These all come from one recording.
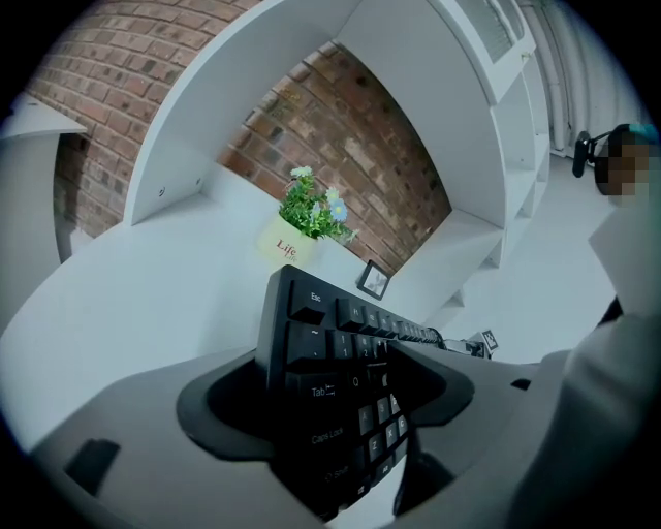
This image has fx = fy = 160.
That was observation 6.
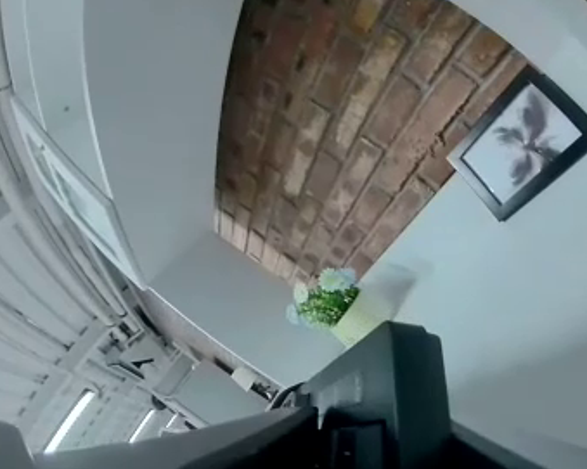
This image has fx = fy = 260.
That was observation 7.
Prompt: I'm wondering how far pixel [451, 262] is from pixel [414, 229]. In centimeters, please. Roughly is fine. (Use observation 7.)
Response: 8 cm

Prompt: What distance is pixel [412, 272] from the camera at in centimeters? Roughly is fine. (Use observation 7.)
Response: 43 cm

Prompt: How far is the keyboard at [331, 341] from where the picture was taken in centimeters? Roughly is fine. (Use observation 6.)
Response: 10 cm

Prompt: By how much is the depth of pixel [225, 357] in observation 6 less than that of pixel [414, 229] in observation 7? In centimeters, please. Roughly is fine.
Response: 32 cm

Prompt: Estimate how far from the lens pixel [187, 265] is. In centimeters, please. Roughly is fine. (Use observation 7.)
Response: 70 cm

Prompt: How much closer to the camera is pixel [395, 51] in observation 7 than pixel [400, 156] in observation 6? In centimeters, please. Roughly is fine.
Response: 9 cm

